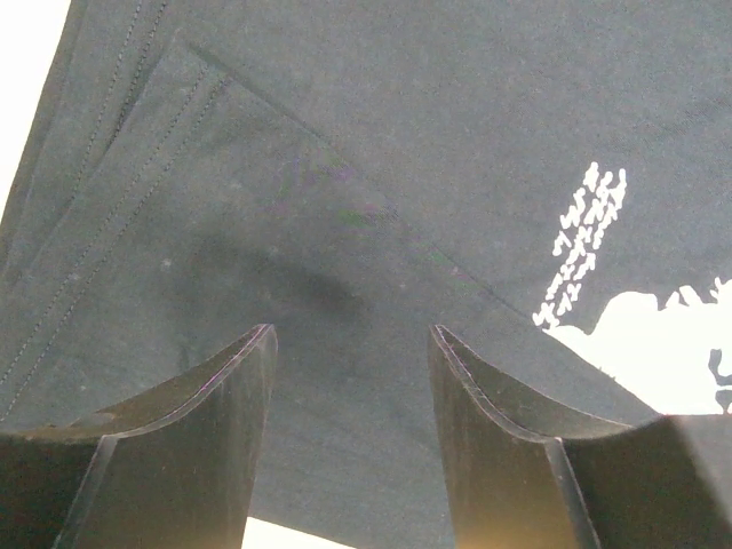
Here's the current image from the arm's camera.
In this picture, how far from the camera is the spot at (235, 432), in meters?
approximately 0.105 m
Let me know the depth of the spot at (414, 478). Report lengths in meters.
approximately 0.224 m
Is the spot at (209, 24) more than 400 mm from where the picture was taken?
no
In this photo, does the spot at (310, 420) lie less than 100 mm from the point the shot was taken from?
no
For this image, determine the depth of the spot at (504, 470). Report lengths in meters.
approximately 0.066 m
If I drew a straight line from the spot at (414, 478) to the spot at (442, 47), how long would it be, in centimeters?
approximately 20.2 cm
